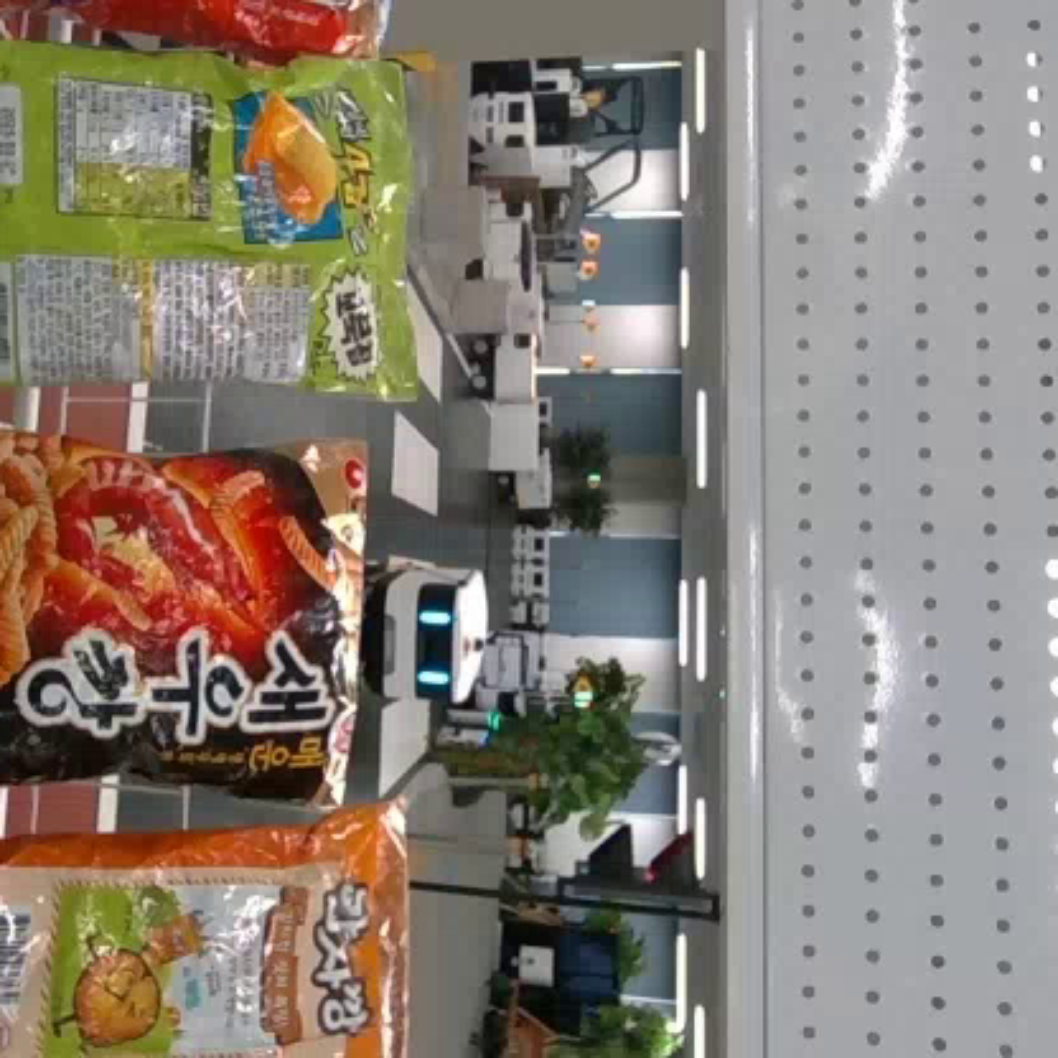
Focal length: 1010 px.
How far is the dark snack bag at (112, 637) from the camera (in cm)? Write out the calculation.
Real size: about 12.9 cm
Edge pixels: (100, 774), (130, 455)
Apparent size = sqrt((130 - 100)^2 + (774 - 455)^2) = 320 px
Distance = focal length * real size / apparent size = 1010 * 12.9 / 320 = 40.7 cm
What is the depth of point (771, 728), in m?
0.419
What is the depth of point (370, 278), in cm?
47.8
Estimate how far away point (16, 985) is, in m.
0.380
